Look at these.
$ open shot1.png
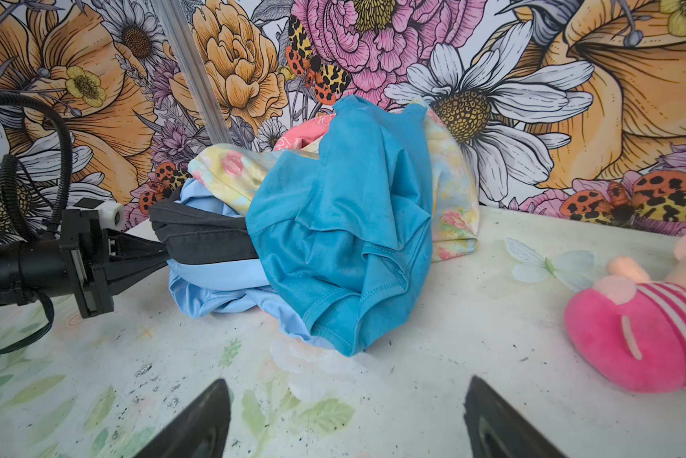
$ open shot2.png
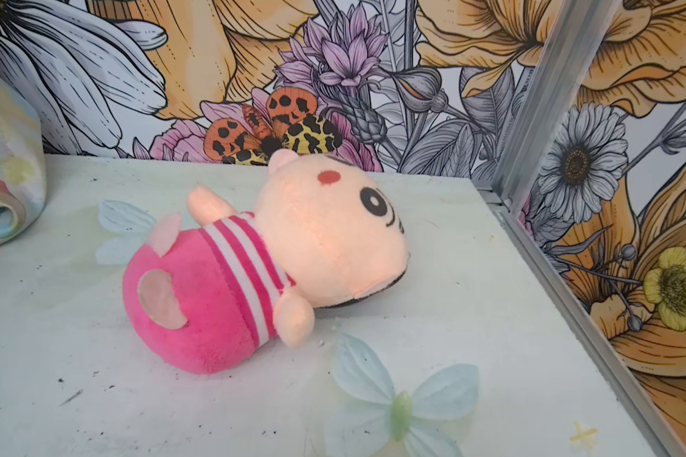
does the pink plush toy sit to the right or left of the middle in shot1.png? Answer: right
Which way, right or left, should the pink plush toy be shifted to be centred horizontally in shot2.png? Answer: right
